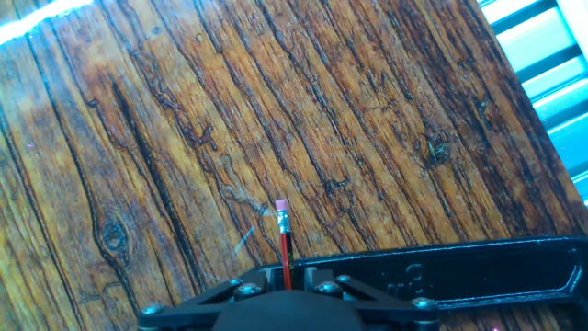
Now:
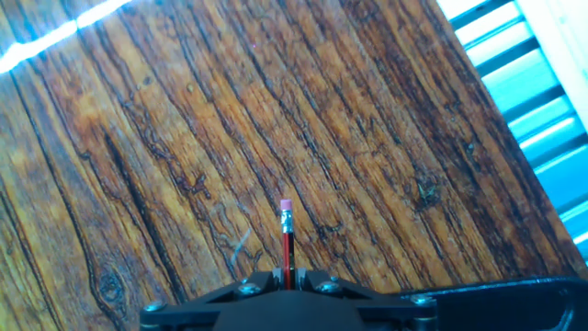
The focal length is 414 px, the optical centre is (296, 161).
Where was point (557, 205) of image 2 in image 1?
[569, 166]
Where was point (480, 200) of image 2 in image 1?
[491, 159]
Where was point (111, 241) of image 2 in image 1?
[116, 190]
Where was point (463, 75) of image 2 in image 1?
[477, 32]
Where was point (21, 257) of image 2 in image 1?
[25, 204]
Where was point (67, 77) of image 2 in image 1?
[76, 25]
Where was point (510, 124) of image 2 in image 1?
[524, 83]
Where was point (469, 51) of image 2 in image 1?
[484, 8]
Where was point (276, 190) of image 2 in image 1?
[283, 144]
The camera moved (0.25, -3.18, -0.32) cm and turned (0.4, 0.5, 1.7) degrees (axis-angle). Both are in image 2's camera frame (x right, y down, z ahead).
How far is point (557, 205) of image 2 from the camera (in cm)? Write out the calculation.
In image 1: (569, 166)
Lens distortion: small
Without the rotation = (569, 166) rotated by (-0.4, -0.5, -1.7) degrees = (564, 161)
Disparity in y = 161 − 205 = -44 px
Pixels from centre = 161 − 161 = 0 px
Depth = (focal length × move down − pixels from centre × move ahead) / disparity = (414 × (-3.18) − 0 × (-0.32)) / (-44) = (-1316.52 − 0) / (-44) = -1316.52 / (-44) = 29.9 cm
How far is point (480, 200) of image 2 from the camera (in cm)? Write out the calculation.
In image 1: (491, 159)
Lens distortion: small
Without the rotation = (491, 159) rotated by (-0.4, -0.5, -1.7) degrees = (486, 156)
Disparity in y = 156 − 200 = -44 px
Pixels from centre = 156 − 161 = -5 px
Depth = (focal length × move down − pixels from centre × move ahead) / disparity = (414 × (-3.18) − (-5) × (-0.32)) / (-44) = (-1316.52 − 1.6) / (-44) = -1318.12 / (-44) = 30.0 cm
